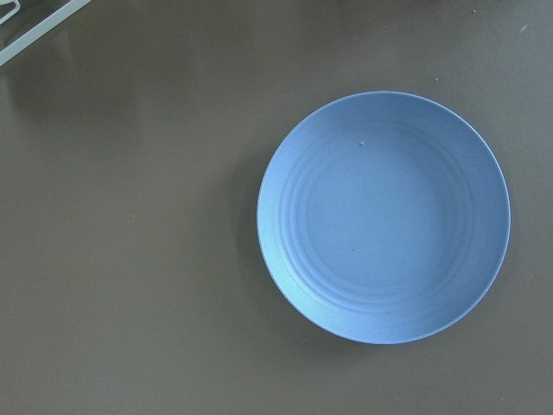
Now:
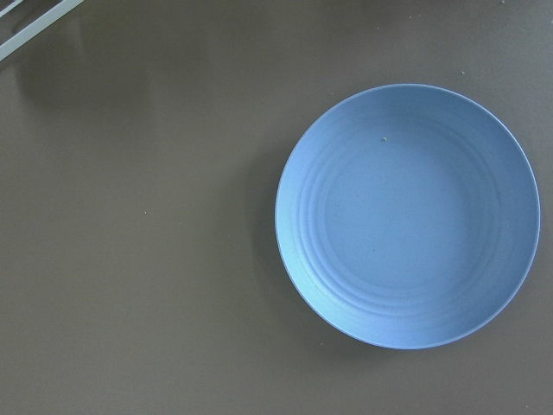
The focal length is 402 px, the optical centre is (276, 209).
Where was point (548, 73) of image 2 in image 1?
[518, 79]
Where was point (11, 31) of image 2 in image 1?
[3, 44]
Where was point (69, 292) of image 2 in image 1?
[61, 294]
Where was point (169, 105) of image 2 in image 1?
[156, 113]
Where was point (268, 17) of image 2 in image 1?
[249, 28]
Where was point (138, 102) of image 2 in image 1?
[126, 110]
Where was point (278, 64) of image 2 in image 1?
[260, 73]
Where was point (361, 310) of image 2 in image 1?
[342, 308]
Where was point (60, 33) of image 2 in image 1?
[50, 45]
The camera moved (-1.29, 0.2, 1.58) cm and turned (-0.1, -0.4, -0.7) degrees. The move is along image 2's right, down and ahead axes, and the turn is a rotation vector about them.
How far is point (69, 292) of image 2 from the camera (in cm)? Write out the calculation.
In image 1: (61, 294)
Lens distortion: small
Corrected for the turn = (61, 294) rotated by (0.1, 0.4, 0.7) degrees = (64, 290)
Shift in x = 64 − 69 = -5 px, too small to triangulate
Depth by eye ≈ 37.0 cm
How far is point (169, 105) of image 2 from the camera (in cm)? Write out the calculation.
In image 1: (156, 113)
Lens distortion: small
Corrected for the turn = (156, 113) rotated by (0.1, 0.4, 0.7) degrees = (160, 111)
Shift in x = 160 − 169 = -9 px, too small to triangulate
Depth by eye ≈ 37.0 cm
